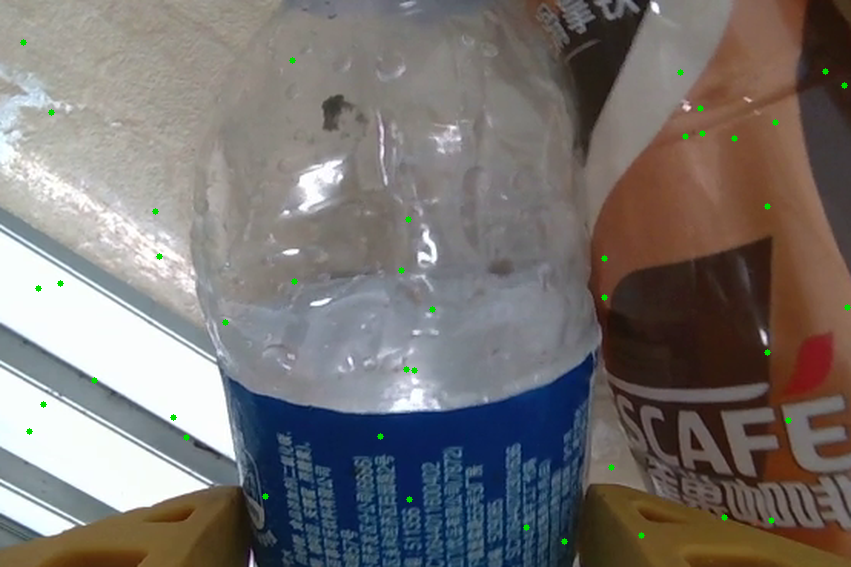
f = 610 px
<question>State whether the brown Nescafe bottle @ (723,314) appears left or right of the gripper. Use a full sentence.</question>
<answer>To bring the tool in line with the brown Nescafe bottle @ (723,314), nudge it right.</answer>
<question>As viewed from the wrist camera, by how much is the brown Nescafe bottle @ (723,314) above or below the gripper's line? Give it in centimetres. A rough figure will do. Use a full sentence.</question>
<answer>Aligning the fingers with the brown Nescafe bottle @ (723,314), as seen in the wrist camera, takes a vertical move of 4 cm up.</answer>
